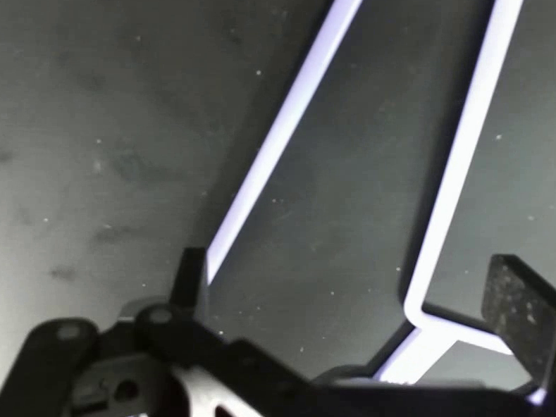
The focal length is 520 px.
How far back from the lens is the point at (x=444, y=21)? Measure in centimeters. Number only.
15.9
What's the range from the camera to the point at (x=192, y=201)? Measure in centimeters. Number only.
18.7
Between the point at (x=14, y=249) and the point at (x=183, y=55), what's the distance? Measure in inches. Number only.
4.0
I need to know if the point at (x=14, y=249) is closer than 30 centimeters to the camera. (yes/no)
Yes
